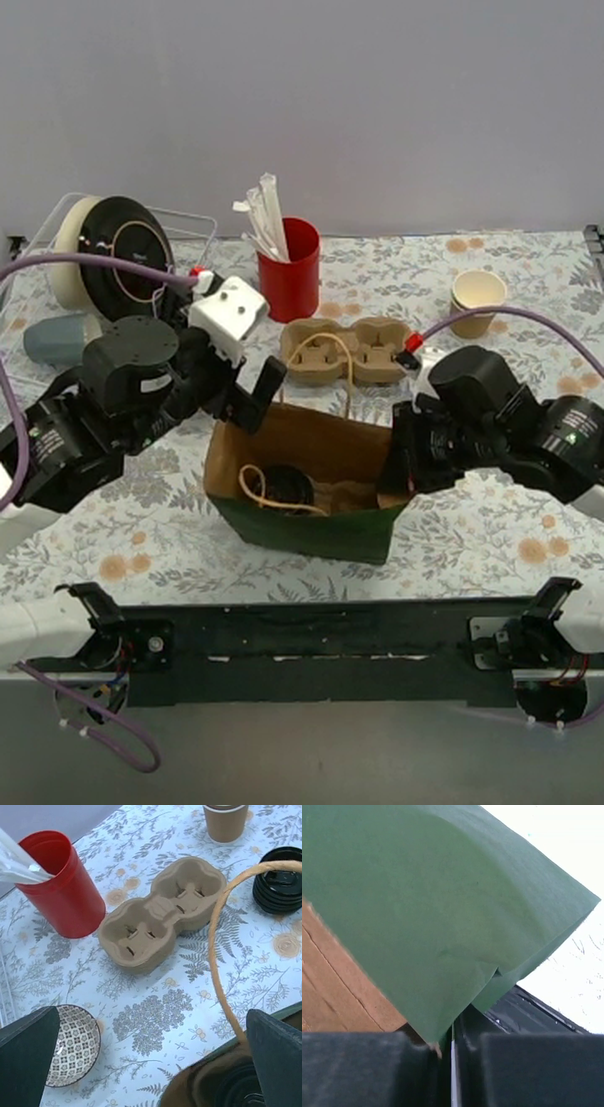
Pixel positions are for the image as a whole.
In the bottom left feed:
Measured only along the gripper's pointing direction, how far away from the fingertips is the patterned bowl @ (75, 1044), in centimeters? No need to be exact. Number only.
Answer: 15
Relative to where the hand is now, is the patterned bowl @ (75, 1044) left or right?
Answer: left
